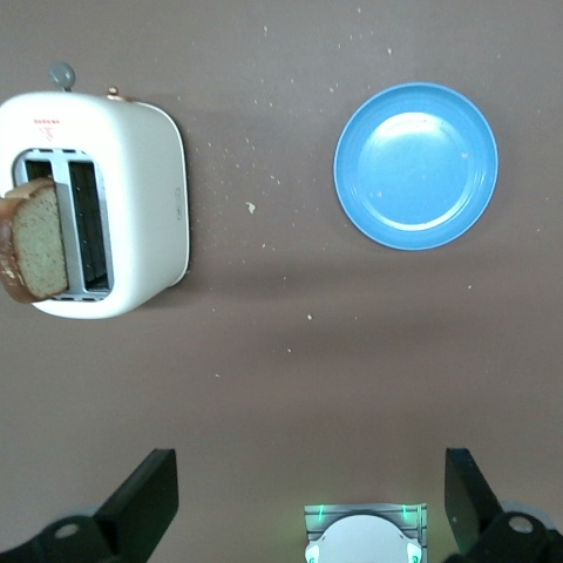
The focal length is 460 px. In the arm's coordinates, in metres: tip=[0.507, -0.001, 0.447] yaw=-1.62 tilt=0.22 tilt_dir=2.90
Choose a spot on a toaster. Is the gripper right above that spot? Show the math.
Toaster: at (109, 149)
Going straight down, the gripper lands at: (347, 229)
Offset right in the picture: about -0.217 m
Offset up in the picture: about 0.109 m
Picture right, in the arm's axes = (cos(yaw), sin(yaw)) = (cos(-1.62), sin(-1.62)) = (-0.049, -0.999)
Picture up, in the arm's axes = (-sin(yaw), cos(yaw)) = (0.999, -0.049)
Move = offset right * picture right + offset up * picture up = -0.217 * (-0.049, -0.999) + 0.109 * (0.999, -0.049) = (0.120, 0.211) m
Target = tip + move = (0.507, -0.001) + (0.120, 0.211) = (0.627, 0.210) m
Distance to move = sqrt(0.120^2 + 0.211^2) = 0.243 m
Lined up (within 0.02 m)? 0.243 >= 0.02, so no
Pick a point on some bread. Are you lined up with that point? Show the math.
Bread: at (24, 225)
Going straight down, the gripper lands at: (347, 229)
Offset right in the picture: about -0.275 m
Offset up in the picture: about 0.048 m
Picture right, in the arm's axes = (cos(yaw), sin(yaw)) = (cos(-1.62), sin(-1.62)) = (-0.049, -0.999)
Picture up, in the arm's axes = (-sin(yaw), cos(yaw)) = (0.999, -0.049)
Move = offset right * picture right + offset up * picture up = -0.275 * (-0.049, -0.999) + 0.048 * (0.999, -0.049) = (0.061, 0.272) m
Target = tip + move = (0.507, -0.001) + (0.061, 0.272) = (0.568, 0.271) m
Distance to move = sqrt(0.061^2 + 0.272^2) = 0.279 m
Lined up (within 0.02 m)? 0.279 >= 0.02, so no
